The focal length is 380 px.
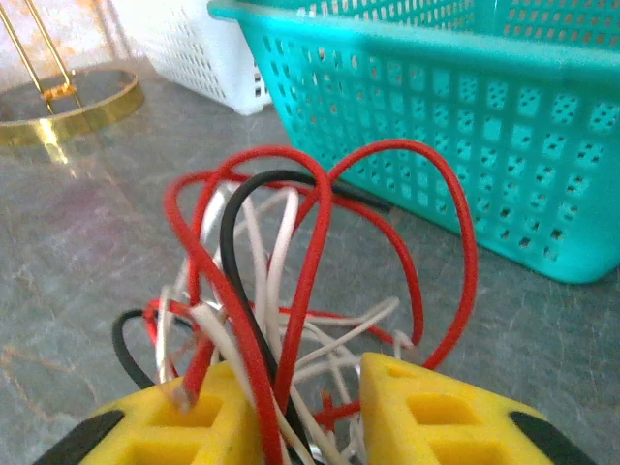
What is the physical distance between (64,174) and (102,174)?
0.106 feet

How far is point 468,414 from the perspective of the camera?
6.6 centimetres

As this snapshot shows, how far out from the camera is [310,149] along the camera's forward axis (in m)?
0.24

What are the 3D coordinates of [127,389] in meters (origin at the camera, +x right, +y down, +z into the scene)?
(-0.074, 0.063, 0.148)

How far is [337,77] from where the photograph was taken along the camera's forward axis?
0.563ft

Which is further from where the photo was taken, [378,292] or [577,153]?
[378,292]

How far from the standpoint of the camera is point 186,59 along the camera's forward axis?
338mm

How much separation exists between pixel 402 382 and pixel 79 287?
183mm

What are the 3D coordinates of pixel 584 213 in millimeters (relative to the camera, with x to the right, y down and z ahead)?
(96, -6, 134)

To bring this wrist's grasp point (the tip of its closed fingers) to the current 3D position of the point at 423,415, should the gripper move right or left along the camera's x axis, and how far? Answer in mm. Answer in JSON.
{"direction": "right", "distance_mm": 20}

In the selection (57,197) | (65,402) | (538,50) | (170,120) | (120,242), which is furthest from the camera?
(170,120)

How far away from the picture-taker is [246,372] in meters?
0.07

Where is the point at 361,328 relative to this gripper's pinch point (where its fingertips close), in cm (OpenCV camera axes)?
(2.0, 0.6, 6.4)

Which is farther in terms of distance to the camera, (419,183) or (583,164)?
(419,183)

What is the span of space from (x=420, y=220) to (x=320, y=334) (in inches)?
3.77

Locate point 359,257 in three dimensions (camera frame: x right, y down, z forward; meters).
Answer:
(0.024, 0.014, 0.196)

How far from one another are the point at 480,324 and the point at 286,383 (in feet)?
0.38

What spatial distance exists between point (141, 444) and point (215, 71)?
0.30 metres

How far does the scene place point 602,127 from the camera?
11.4 cm

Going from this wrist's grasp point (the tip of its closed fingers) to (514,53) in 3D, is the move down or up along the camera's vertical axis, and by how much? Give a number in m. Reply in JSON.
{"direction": "up", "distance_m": 0.082}

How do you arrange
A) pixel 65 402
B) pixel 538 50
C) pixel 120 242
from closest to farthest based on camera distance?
1. pixel 538 50
2. pixel 65 402
3. pixel 120 242

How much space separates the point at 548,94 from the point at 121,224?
8.98 inches

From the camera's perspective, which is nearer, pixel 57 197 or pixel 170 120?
pixel 57 197

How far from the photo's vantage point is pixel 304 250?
20.3 cm

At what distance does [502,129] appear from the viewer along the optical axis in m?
0.13

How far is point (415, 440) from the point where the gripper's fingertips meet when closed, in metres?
0.04

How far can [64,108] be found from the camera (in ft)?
1.16
